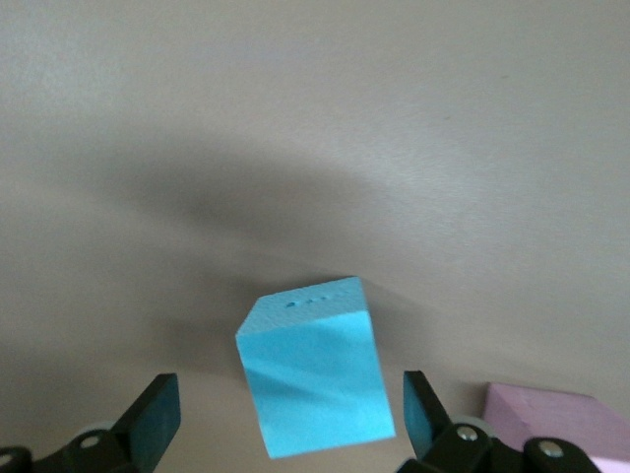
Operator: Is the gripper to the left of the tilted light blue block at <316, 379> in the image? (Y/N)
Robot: Y
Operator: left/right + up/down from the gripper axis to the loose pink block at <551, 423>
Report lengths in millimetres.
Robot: right by 129 mm / down by 36 mm
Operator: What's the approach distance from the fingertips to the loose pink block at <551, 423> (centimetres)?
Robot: 2.0 cm
